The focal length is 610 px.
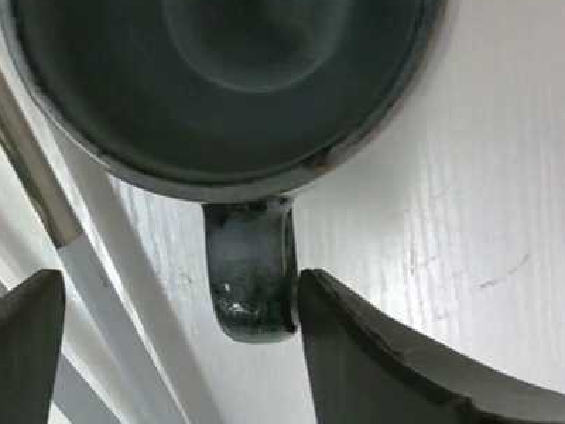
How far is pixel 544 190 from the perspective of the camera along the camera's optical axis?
0.199 meters

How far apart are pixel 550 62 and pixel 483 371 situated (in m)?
0.125

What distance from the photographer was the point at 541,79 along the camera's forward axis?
0.623 ft

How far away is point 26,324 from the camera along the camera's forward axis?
10.7 cm

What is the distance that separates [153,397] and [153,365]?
1.4 centimetres

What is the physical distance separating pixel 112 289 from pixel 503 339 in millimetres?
135

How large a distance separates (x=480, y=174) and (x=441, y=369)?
0.394 feet

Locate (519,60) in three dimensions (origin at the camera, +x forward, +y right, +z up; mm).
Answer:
(189, 67, 44)

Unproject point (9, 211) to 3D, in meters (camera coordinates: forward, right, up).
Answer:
(0.212, -0.100, 0.000)

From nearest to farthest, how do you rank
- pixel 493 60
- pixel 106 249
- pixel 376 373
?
pixel 376 373 → pixel 493 60 → pixel 106 249

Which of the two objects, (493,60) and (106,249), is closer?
(493,60)

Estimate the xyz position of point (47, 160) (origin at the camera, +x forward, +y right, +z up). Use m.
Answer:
(0.201, -0.081, 0.018)

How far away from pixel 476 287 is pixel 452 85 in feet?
0.216

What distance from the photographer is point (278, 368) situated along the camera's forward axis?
22.3cm

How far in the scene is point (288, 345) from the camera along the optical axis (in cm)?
22.0

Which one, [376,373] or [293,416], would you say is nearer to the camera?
[376,373]

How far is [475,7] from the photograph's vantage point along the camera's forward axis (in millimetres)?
185

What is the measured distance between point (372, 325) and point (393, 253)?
0.102 metres

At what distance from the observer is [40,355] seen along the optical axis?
0.118 metres

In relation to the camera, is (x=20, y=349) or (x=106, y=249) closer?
(x=20, y=349)

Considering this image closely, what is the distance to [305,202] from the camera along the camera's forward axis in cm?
20.5

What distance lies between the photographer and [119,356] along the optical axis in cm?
22.7

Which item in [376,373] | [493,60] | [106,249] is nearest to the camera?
[376,373]
